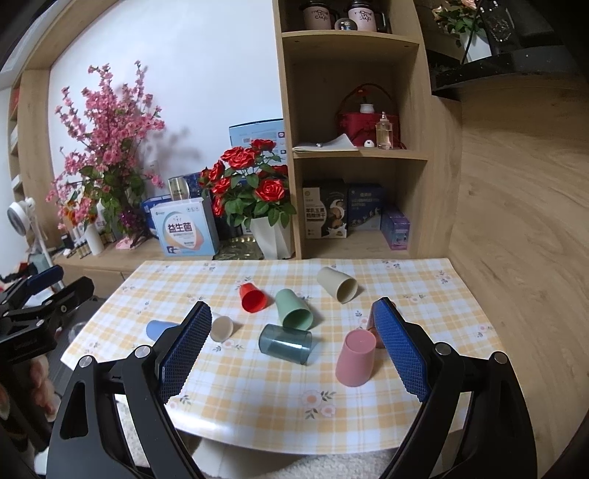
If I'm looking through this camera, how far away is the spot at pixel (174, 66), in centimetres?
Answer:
Estimated at 75.2 cm.
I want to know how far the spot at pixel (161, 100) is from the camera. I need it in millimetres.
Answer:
That's 847 mm.
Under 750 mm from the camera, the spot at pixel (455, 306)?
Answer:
Yes
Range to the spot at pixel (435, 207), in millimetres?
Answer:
The depth is 604 mm.
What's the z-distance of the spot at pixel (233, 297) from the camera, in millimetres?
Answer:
It's roughly 611 mm from the lens.
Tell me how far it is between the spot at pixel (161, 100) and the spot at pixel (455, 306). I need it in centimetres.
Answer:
Best guess: 146.5 cm.
